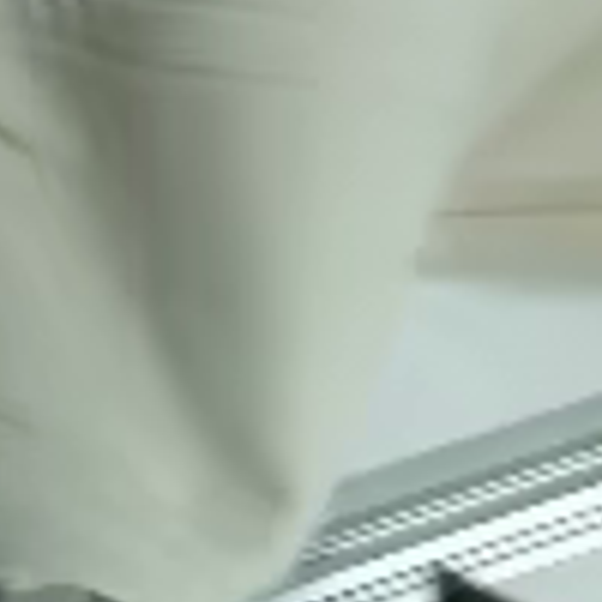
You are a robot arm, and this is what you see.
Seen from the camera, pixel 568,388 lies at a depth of 374 millimeters.
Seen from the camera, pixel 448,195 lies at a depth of 341 millimeters.
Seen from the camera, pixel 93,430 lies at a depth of 320 millimeters.
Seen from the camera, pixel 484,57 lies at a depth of 326 millimeters.
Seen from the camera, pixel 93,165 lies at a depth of 309 millimeters.
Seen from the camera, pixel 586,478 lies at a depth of 388 millimeters.
